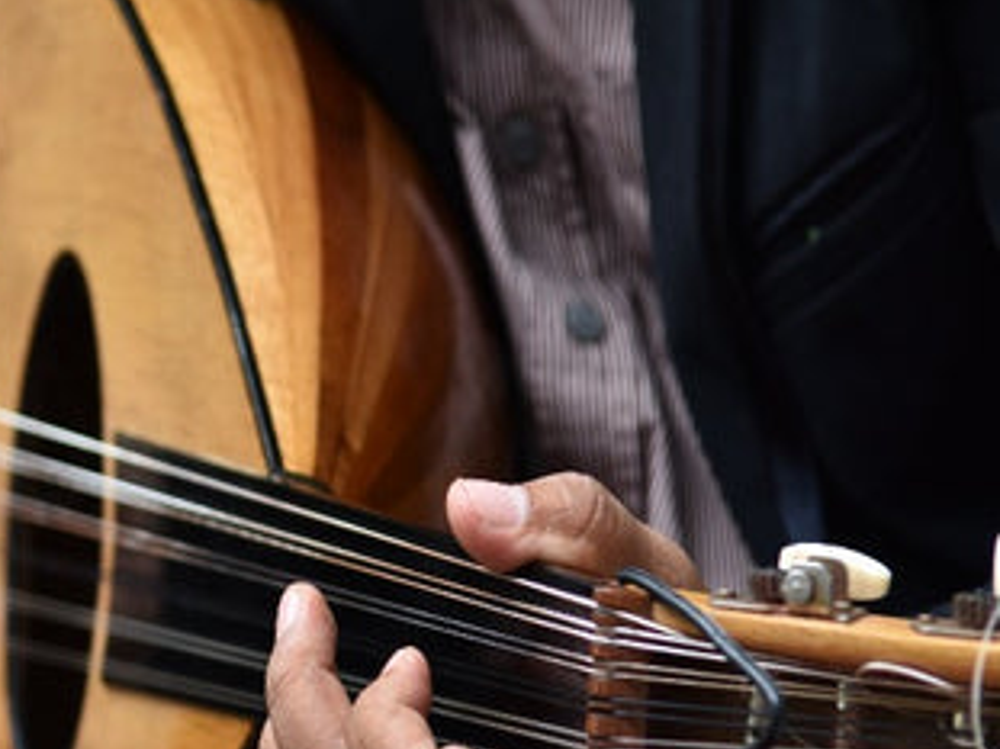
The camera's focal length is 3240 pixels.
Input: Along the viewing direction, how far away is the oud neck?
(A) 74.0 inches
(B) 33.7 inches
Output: B
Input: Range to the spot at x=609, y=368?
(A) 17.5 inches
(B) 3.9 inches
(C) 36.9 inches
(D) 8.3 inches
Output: C
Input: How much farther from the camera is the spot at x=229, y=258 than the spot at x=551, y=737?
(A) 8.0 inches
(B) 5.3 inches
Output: B
